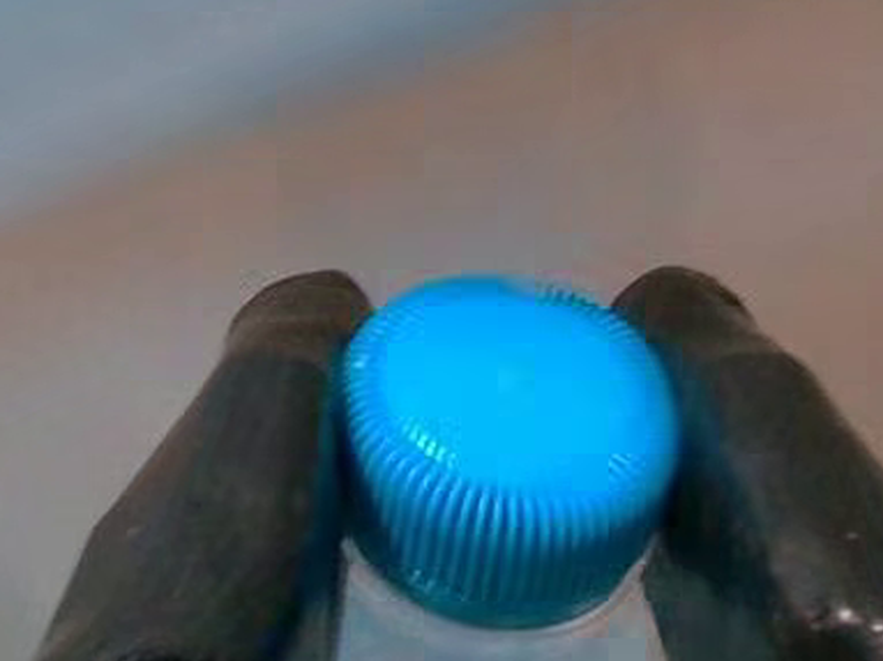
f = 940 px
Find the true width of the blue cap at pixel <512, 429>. 1.0 inches
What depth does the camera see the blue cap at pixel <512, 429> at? 2.9 inches
